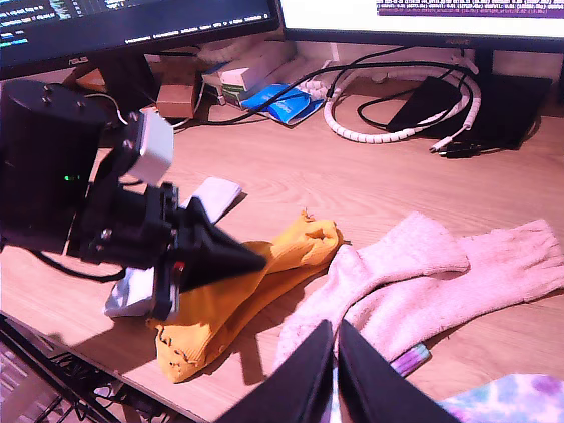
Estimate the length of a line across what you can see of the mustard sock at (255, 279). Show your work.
Physical size ≈ 21.1 cm
Opposite edges: (158, 359), (328, 220)
Size in pixels = √((328 - 158)² + (359 - 220)²) = 220 px
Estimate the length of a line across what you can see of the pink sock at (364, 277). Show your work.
Physical size ≈ 17.7 cm
Opposite edges: (285, 319), (449, 234)
Size in pixels = √((449 - 285)² + (319 - 234)²) = 185 px
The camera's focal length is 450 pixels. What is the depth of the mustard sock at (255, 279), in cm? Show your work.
Distance = focal length · physical size / size in pixels = 450 · 21.1 / 220 = 43.2 cm
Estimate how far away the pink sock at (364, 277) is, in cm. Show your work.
Distance = focal length · physical size / size in pixels = 450 · 17.7 / 185 = 43.1 cm
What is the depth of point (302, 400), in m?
0.09
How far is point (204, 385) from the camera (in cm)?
40.2
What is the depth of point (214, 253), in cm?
37.6
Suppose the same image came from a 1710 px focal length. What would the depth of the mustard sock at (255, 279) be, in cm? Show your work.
Distance = focal length · physical size / size in pixels = 1710 · 21.1 / 220 = 164.0 cm
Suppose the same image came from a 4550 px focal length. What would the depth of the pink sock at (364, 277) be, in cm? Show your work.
Distance = focal length · physical size / size in pixels = 4550 · 17.7 / 185 = 435.3 cm
